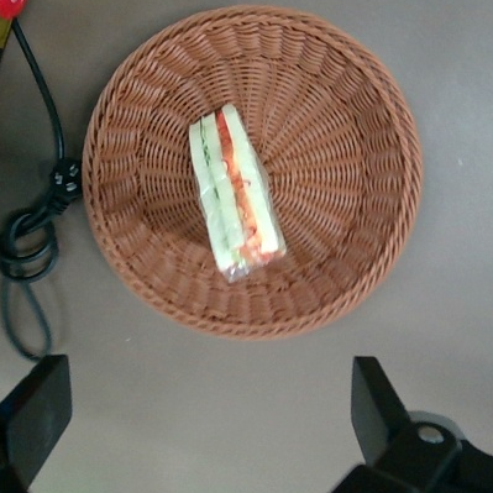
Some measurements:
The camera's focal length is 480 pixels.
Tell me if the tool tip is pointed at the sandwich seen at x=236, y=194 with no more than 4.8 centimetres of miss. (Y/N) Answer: Y
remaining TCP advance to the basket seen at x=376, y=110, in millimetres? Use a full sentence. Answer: Ignoring sideways offset, the basket seen at x=376, y=110 is ahead of the fingertips along the gripper's pointing direction by 265 millimetres.
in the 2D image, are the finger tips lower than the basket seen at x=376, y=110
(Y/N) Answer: Y.
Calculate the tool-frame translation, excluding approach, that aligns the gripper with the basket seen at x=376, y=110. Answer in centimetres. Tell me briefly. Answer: You'd move 12.1 centimetres to the right and 9.4 centimetres up.
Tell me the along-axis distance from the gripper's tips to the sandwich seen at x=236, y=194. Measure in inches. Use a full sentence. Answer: Looking down the gripper's axis, the fingertips are behind the sandwich seen at x=236, y=194 by 8.6 inches.
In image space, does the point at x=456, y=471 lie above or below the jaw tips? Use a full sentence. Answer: The point at x=456, y=471 appears below the jaw tips in the frame.
